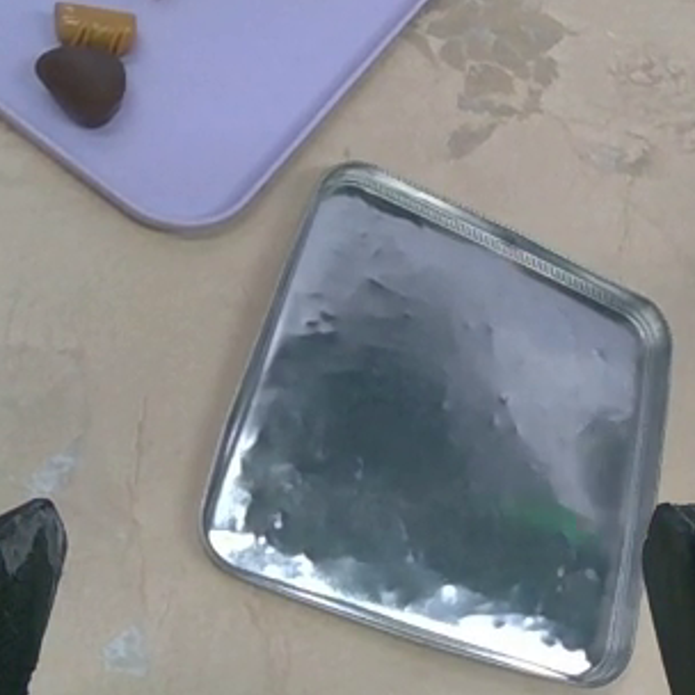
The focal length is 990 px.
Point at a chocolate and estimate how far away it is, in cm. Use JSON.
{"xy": [85, 78], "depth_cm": 38.5}
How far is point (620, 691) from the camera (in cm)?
41.6
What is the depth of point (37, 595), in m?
0.14
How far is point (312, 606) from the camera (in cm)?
37.5
